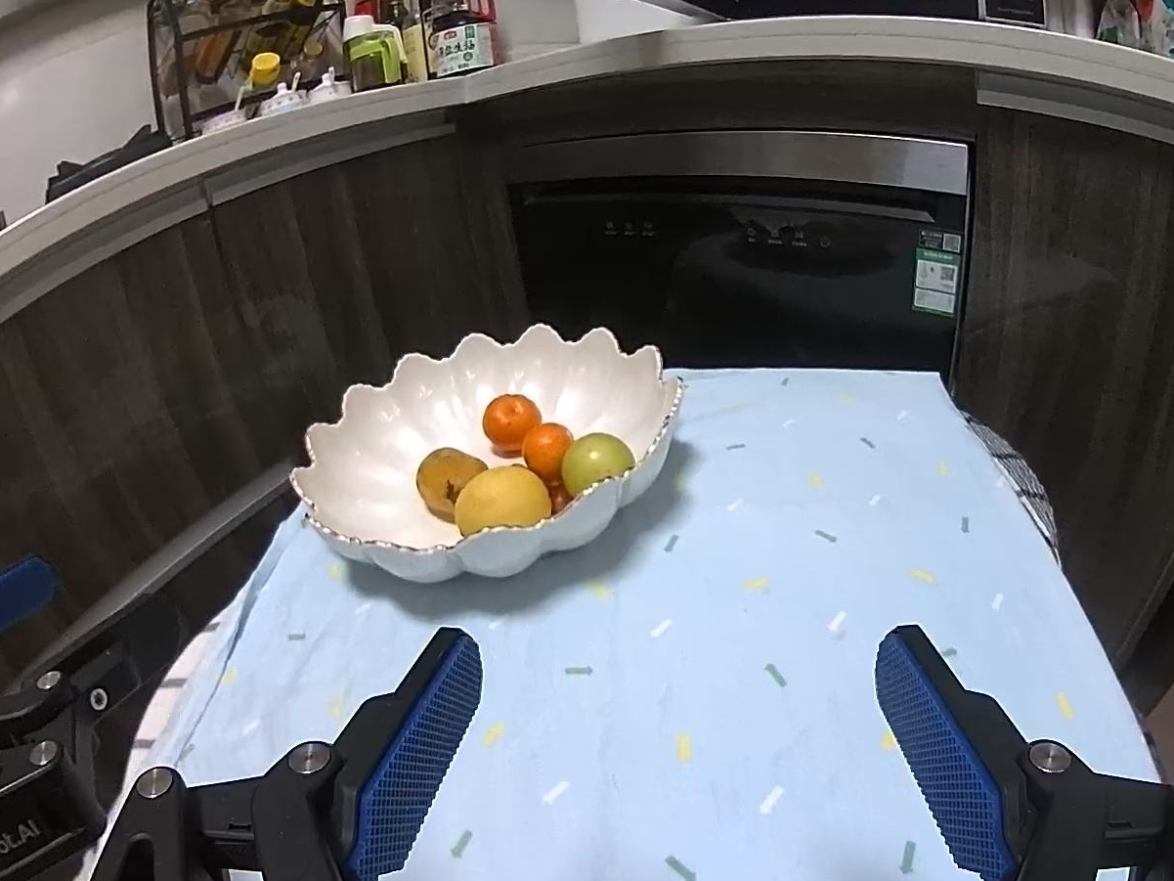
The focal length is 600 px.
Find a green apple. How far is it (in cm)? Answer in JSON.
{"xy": [600, 455], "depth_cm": 37.2}
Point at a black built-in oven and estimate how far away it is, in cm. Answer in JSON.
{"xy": [719, 247], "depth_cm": 63.4}
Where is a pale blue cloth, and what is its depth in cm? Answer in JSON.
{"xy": [817, 512], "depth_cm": 39.0}
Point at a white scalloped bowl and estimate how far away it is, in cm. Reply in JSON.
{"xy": [356, 490], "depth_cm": 40.6}
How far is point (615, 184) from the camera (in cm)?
65.2
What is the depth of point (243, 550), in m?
0.574
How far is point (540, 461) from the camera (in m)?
0.399
